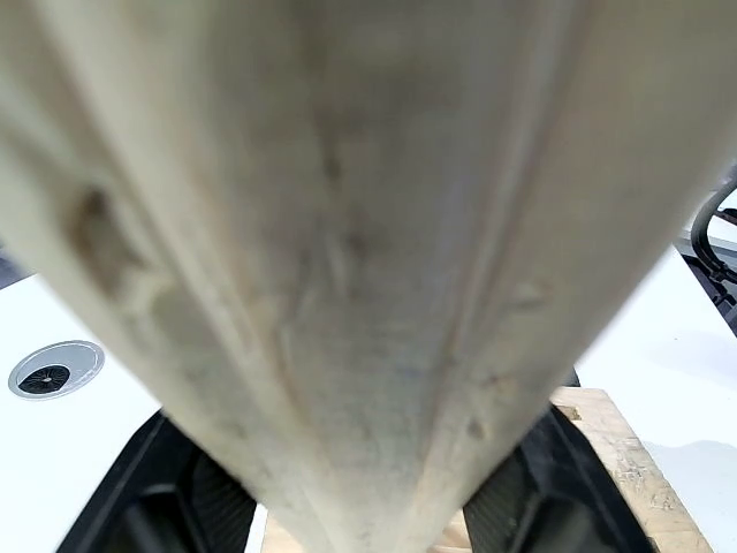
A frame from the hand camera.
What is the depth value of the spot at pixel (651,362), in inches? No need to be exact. 13 in
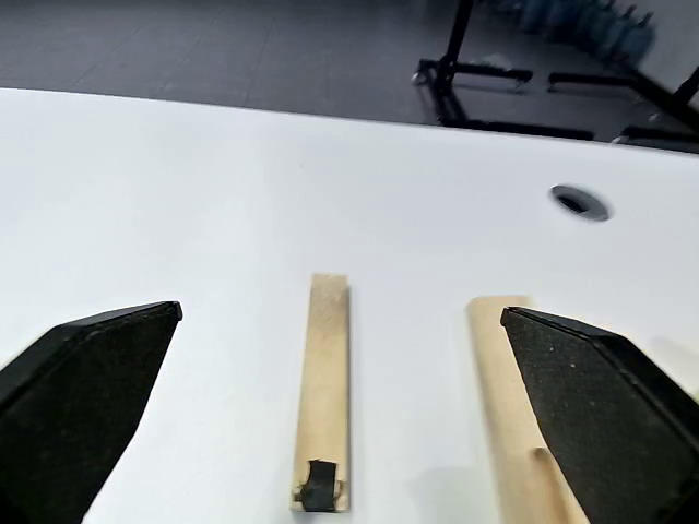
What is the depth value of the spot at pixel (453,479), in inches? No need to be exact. 7 in
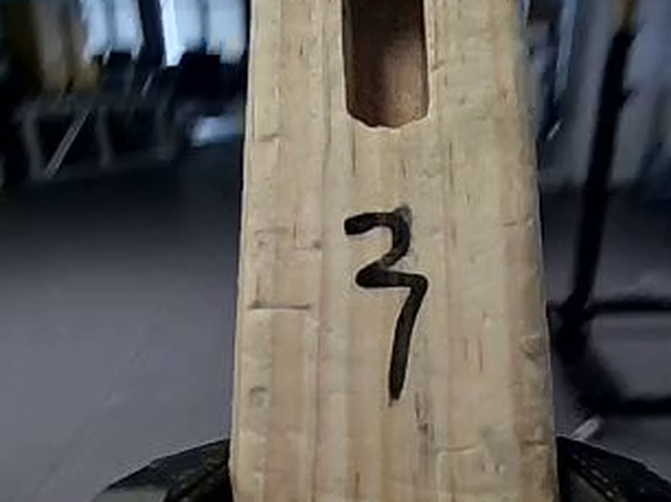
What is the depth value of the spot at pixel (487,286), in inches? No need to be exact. 3 in
